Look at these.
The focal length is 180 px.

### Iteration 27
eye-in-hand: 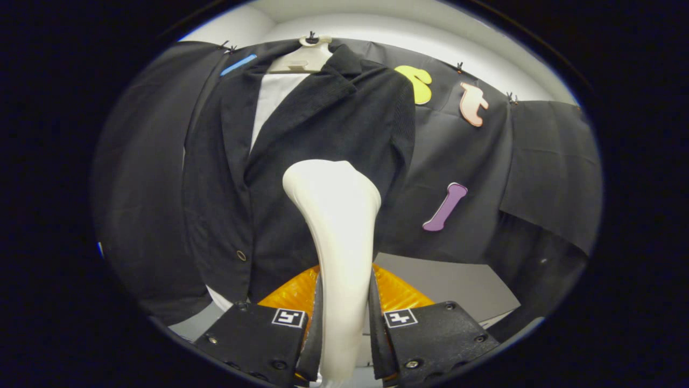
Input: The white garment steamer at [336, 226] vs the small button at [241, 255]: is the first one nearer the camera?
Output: yes

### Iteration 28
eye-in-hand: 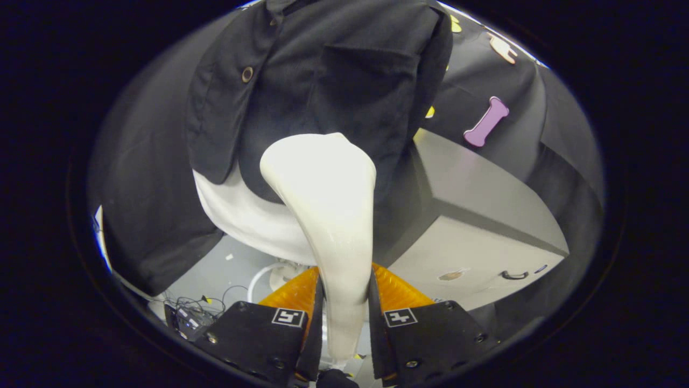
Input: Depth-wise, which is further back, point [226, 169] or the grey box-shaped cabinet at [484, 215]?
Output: Point [226, 169], I'd say.

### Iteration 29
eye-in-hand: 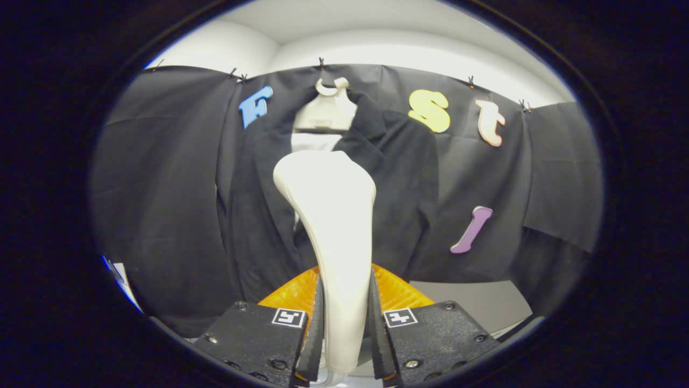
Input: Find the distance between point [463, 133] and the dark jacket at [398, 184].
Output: Approximately 621 mm.
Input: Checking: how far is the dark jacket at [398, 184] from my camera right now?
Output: Looks like 250 mm.
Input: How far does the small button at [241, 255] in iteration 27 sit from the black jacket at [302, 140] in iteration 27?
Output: Close to 226 mm.
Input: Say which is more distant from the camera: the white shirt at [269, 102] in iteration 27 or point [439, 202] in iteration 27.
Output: Point [439, 202] in iteration 27 is further away.
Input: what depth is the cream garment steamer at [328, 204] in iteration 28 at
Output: Approximately 125 mm.
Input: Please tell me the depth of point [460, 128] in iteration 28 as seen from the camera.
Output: 539 mm from the camera.
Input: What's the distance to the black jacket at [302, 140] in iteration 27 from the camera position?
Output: Its depth is about 208 mm.
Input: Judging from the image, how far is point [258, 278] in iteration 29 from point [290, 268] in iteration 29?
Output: Around 101 mm, point to point.
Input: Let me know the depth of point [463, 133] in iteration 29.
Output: About 586 mm from the camera.
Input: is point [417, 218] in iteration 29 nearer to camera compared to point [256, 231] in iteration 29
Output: yes
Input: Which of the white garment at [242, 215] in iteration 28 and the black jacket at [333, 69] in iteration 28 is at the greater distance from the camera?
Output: The white garment lies farther out.
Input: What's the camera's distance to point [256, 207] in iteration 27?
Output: Close to 226 mm.
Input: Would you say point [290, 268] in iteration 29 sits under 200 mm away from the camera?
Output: no
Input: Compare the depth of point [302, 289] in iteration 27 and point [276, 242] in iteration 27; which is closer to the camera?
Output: Pretty sure it's point [302, 289] in iteration 27.
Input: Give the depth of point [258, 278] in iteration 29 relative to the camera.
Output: The depth is 305 mm.
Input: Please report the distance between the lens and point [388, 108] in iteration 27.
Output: Depth: 211 mm.
